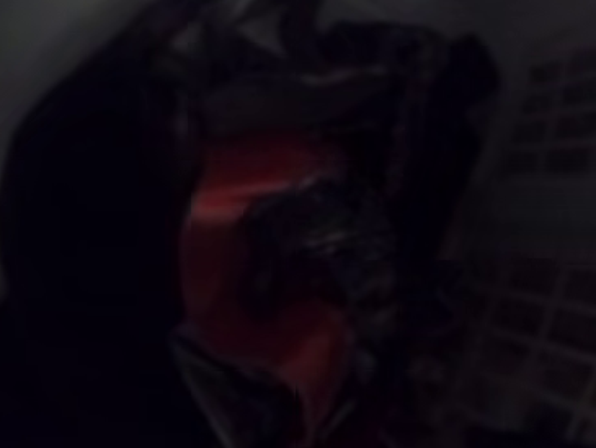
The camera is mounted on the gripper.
In the depth comparison of pixel (573, 192) and pixel (524, 139), the closer one is pixel (573, 192).
Along the camera's viewing axis, pixel (278, 23) is 0.269 m out.
In this image, the depth of pixel (18, 13) is roughly 0.299 m.
The distance separating pixel (573, 192) and pixel (18, 13) is roughly 0.326 m.
The distance from pixel (544, 56) to pixel (41, 46) is 0.301 m.
Measured from the camera, pixel (41, 46) is 0.305 m away.
The range from the camera to pixel (288, 17) is 0.270 m.
The estimated depth of pixel (544, 56) from the camera is 0.309 m.
